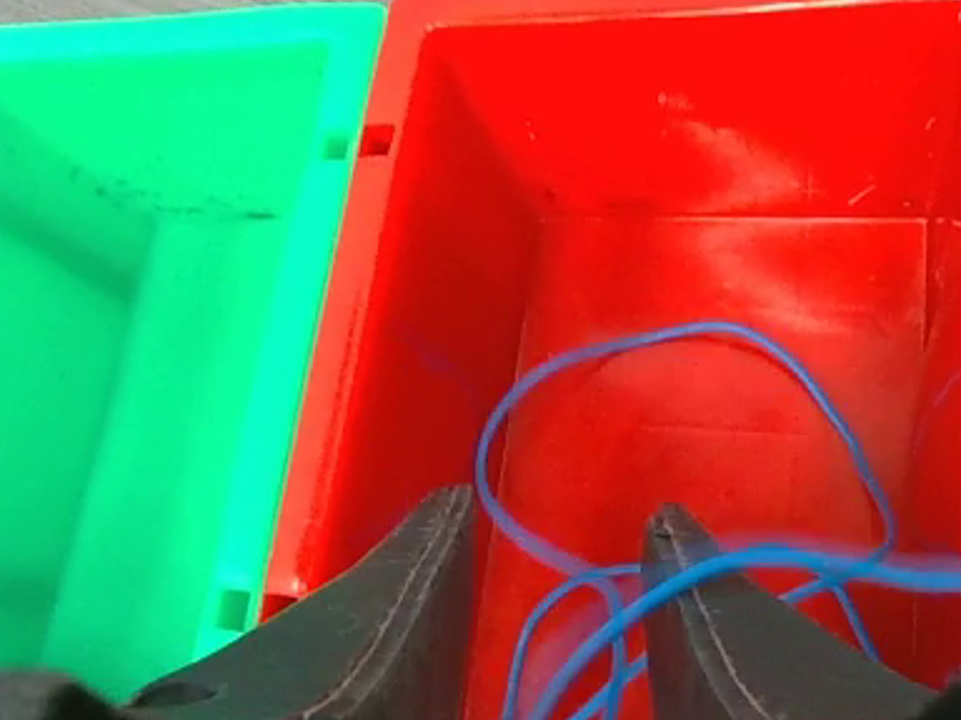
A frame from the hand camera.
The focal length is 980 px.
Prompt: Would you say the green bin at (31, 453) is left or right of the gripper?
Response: Left

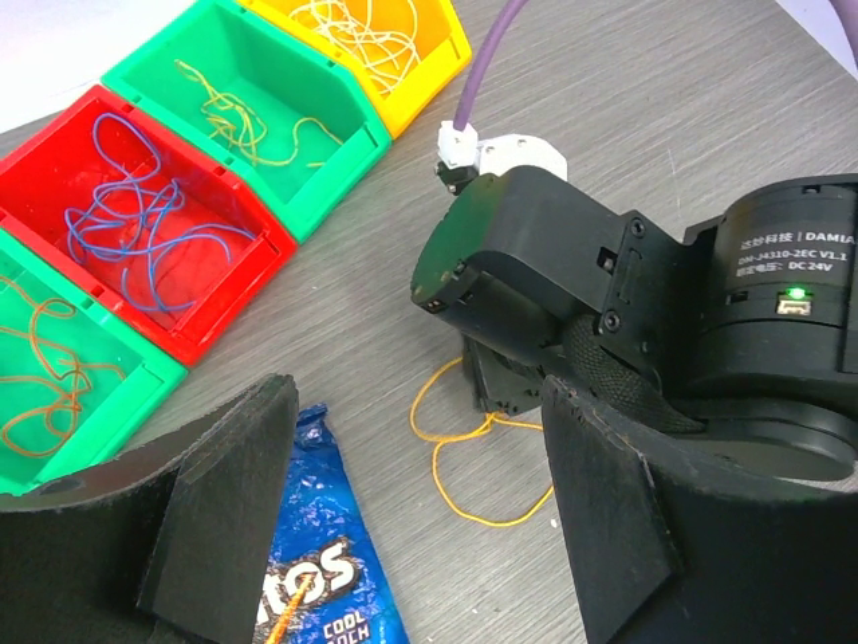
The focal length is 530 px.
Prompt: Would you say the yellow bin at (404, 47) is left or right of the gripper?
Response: Left

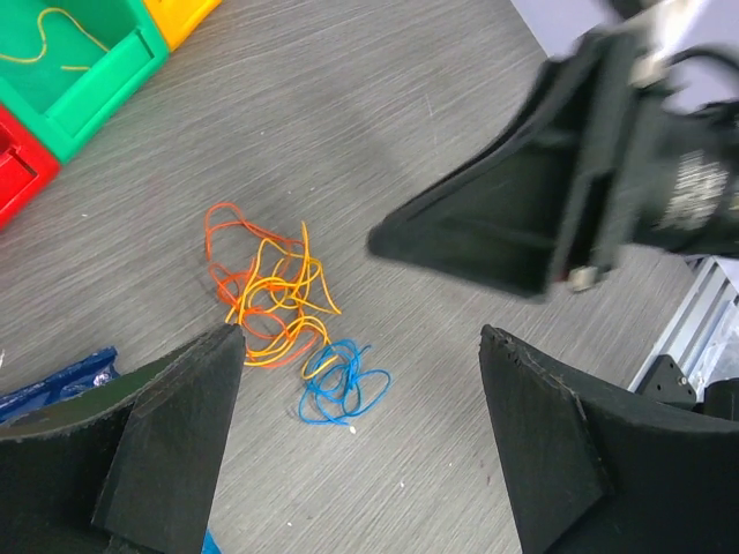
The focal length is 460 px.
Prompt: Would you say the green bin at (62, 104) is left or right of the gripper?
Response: Left

